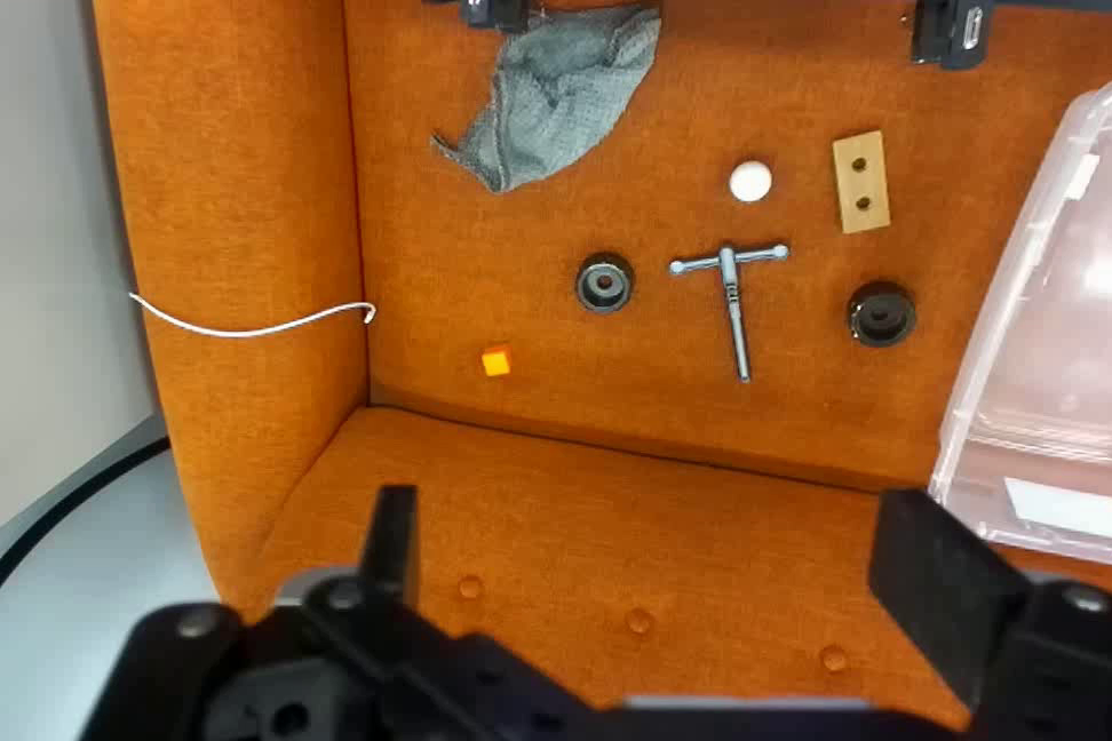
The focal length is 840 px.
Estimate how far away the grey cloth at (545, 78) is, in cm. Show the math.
Physical size: about 12.4 cm
Endpoints: (503, 47), (610, 127)
Size in the image = sqrt((610 - 503)^2 + (127 - 47)^2) = 134 px
Depth = focal length * physical size / size in the image = 840 * 12.4 / 134 = 77.7 cm
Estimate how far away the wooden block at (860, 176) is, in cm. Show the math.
Physical size: about 8.7 cm
Endpoints: (856, 135), (867, 229)
Size in the image = sqrt((867 - 856)^2 + (229 - 135)^2) = 95 px
Depth = focal length * physical size / size in the image = 840 * 8.7 / 95 = 76.9 cm
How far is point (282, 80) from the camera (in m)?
0.790
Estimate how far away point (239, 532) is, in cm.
103.9
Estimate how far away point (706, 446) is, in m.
0.958
